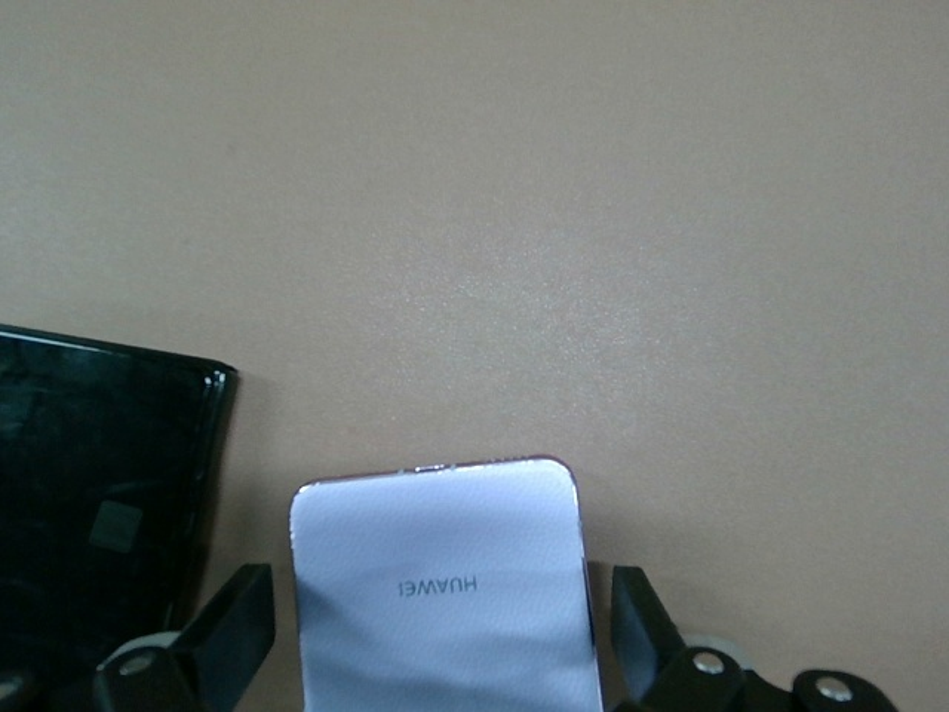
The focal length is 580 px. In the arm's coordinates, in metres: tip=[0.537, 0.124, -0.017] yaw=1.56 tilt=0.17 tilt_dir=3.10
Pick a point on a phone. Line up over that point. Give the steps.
Phone: at (436, 579)
Going straight down, the gripper lands at: (443, 579)
Gap right in the picture ≈ 0.000 m
Gap up in the picture ≈ 0.007 m
Picture right, in the arm's axes = (cos(yaw), sin(yaw)) = (cos(1.56), sin(1.56)) = (0.011, 1.000)
Picture up, in the arm's axes = (-sin(yaw), cos(yaw)) = (-1.000, 0.011)
Move = gap right * picture right + gap up * picture up = 0.000 * (0.011, 1.000) + 0.007 * (-1.000, 0.011) = (-0.007, 0.000) m
New position = tip + move = (0.537, 0.124) + (-0.007, 0.000) = (0.530, 0.124) m
Length of the move = sqrt((-0.007)^2 + 0.000^2) = 0.007 m
Already lined up (within 0.02 m)? 0.007 < 0.02, so yes
